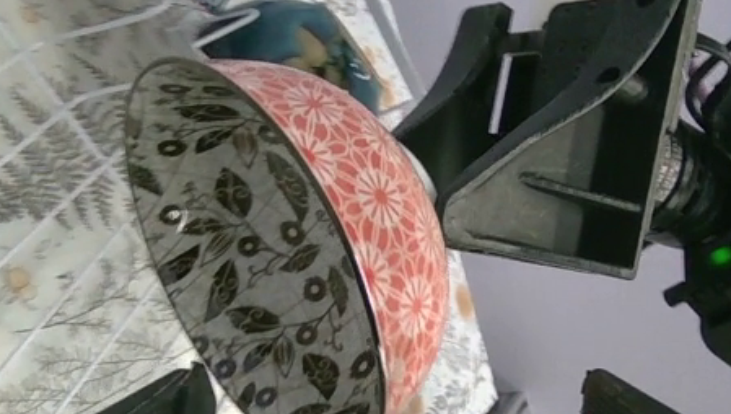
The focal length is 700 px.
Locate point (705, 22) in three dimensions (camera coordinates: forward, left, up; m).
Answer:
(0.707, -0.342, 0.185)

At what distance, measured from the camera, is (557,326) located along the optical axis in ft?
2.72

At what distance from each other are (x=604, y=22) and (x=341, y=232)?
16.5 cm

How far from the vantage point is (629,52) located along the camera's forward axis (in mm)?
228

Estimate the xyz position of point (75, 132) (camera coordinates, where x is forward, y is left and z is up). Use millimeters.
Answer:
(383, 152, 38)

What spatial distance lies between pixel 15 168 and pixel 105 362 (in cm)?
10.4

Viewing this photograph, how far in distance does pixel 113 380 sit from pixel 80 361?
0.02 meters

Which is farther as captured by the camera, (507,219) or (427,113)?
(427,113)

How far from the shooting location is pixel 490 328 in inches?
34.10

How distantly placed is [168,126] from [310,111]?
0.07 meters

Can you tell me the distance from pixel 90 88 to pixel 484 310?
58.4 centimetres

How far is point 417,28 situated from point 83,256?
1.860ft

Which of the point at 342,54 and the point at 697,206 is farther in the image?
the point at 342,54

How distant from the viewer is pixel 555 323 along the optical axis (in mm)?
831

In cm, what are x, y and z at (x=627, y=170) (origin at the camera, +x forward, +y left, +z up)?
(23.3, -8.8, 1.2)

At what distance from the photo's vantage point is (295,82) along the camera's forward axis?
16.5cm

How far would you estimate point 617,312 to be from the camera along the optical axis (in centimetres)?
79.3

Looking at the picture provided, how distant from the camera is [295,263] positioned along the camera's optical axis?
23.6 cm

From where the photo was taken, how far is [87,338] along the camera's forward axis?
0.35m

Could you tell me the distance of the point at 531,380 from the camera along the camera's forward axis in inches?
33.72

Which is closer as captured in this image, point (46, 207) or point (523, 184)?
point (523, 184)

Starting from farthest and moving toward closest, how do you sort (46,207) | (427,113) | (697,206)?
(46,207), (697,206), (427,113)

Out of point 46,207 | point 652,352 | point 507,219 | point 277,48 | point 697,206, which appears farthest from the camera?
point 652,352
